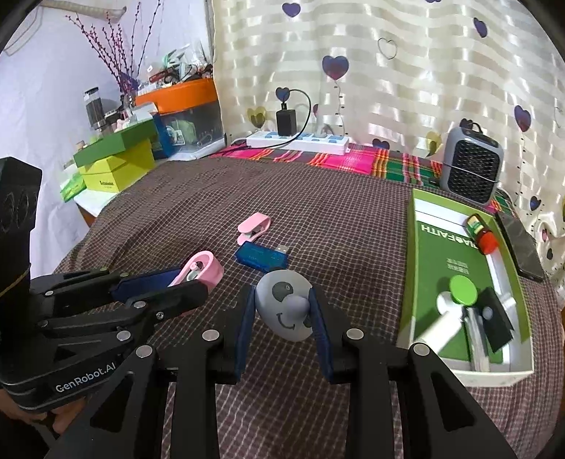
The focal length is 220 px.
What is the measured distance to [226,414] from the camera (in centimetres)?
11.5

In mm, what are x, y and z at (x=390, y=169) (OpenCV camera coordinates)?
(217, -122, 401)

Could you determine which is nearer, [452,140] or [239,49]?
[452,140]

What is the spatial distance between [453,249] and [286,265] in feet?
0.694

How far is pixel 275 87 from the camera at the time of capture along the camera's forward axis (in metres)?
0.525

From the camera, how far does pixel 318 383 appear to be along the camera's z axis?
13.3cm

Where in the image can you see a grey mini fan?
(471, 169)

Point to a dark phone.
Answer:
(520, 246)

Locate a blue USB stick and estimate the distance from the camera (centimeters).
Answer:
[262, 256], 22.3 centimeters

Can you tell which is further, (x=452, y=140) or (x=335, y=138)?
(x=335, y=138)

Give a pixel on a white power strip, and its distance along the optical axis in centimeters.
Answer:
[299,141], 48.8 centimeters

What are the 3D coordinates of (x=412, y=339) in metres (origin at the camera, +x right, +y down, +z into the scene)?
(0.089, 0.074, 0.120)

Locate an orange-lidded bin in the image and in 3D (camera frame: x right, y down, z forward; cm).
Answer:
(183, 97), at (-25.9, -34.9, 47.1)

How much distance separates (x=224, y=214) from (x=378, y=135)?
1.389 ft

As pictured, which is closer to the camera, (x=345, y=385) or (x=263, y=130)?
(x=345, y=385)

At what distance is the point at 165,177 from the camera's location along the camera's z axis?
1.462 ft

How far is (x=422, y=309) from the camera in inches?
6.57

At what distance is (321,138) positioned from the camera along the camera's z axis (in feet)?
1.618

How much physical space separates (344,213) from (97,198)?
0.599m

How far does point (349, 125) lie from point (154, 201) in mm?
476

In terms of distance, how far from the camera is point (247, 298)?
0.100 meters

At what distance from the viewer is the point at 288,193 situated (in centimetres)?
33.9

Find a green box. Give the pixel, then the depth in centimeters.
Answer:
[427,254], 21.7 centimeters
